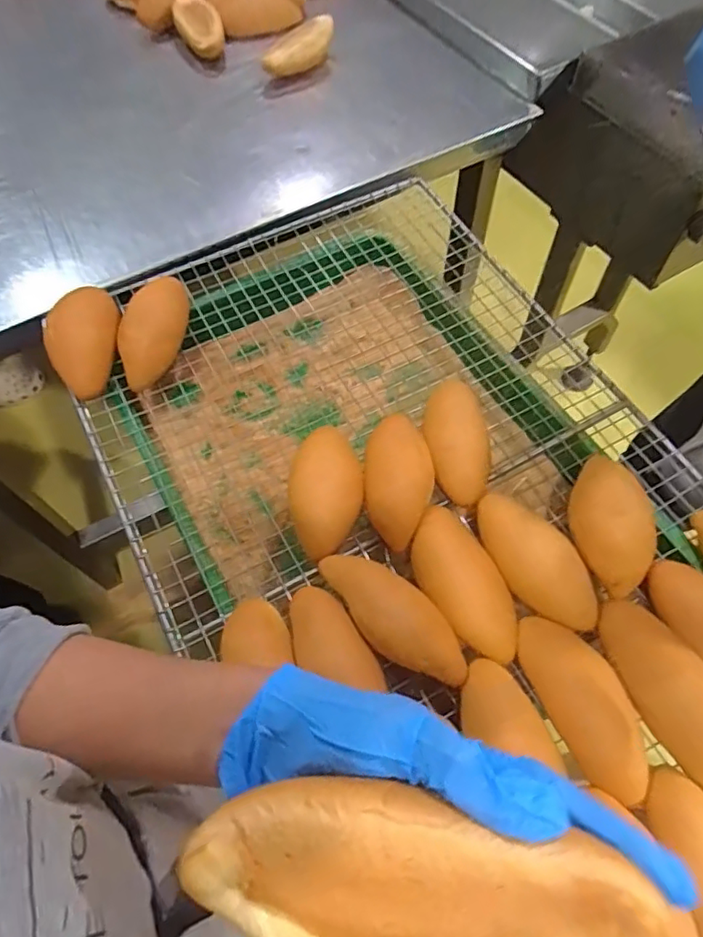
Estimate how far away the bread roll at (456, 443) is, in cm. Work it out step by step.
Edge pixels: (440, 383), (476, 504)
Actual span ≈ 13.1 cm
Apparent span = sqrt((476 - 440)^2 + (504 - 383)^2) = 126 px
Focal length ≈ 580 px
Depth = focal length * actual span / apparent span = 580 * 13.1 / 126 = 60.3 cm
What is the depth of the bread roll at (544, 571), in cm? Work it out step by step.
Edge pixels: (496, 492), (581, 633)
Actual span ≈ 14.9 cm
Apparent span = sqrt((581 - 496)^2 + (633 - 492)^2) = 165 px
Depth = focal length * actual span / apparent span = 580 * 14.9 / 165 = 52.4 cm
